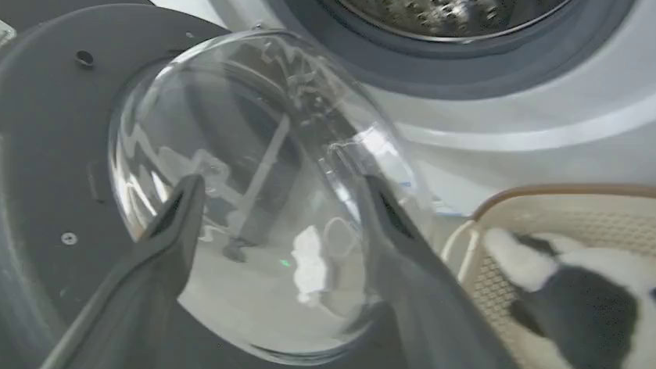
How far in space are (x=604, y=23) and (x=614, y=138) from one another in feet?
0.43

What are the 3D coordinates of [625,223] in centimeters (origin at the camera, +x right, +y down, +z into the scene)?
(34.3, 4.4, 49.2)

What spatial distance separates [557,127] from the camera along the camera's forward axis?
1.432 ft

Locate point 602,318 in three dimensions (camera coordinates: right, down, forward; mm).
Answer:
(283, 139, 441)

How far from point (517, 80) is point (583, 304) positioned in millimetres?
254

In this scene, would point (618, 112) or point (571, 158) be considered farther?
point (571, 158)

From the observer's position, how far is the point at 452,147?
533 millimetres

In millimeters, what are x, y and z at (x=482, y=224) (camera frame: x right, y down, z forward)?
(214, 56, 583)

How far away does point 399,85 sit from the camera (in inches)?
19.39

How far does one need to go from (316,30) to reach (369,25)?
0.272ft

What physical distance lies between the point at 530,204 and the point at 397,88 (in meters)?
0.24

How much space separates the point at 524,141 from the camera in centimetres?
47.3

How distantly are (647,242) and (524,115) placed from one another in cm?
22.0

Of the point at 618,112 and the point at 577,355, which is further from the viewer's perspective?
the point at 577,355

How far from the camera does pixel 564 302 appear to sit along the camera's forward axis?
18.60 inches

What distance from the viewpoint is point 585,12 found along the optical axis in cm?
31.6

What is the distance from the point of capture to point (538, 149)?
467mm

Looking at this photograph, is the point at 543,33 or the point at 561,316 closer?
the point at 543,33

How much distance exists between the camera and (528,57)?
1.265ft

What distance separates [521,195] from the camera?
549 millimetres

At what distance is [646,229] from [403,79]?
12.71 inches
